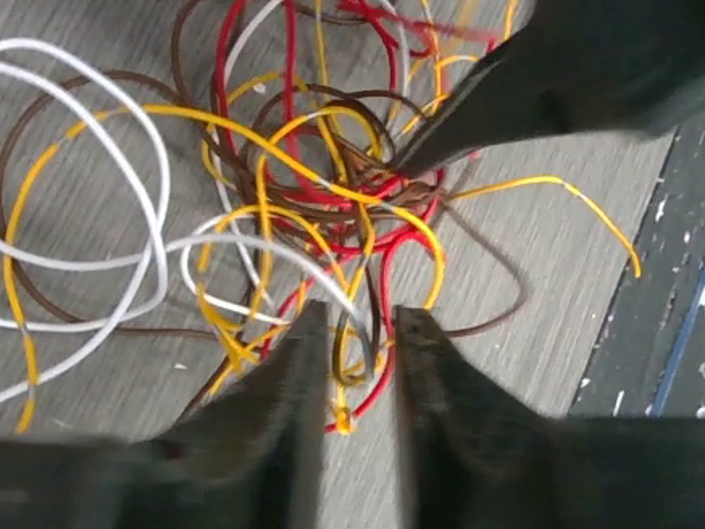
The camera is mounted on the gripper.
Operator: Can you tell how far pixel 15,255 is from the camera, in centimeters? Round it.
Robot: About 17 centimeters
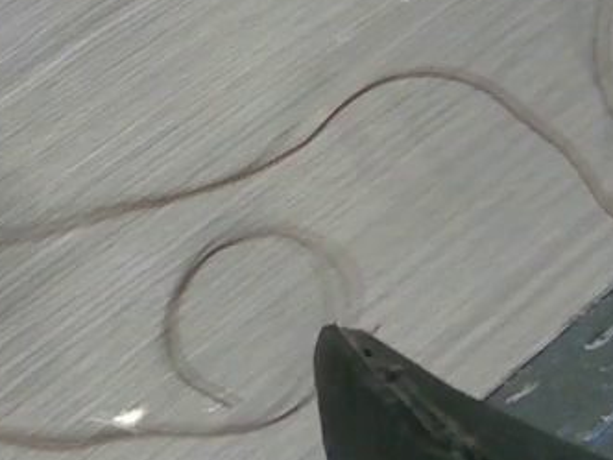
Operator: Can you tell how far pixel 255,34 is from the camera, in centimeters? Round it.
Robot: About 30 centimeters
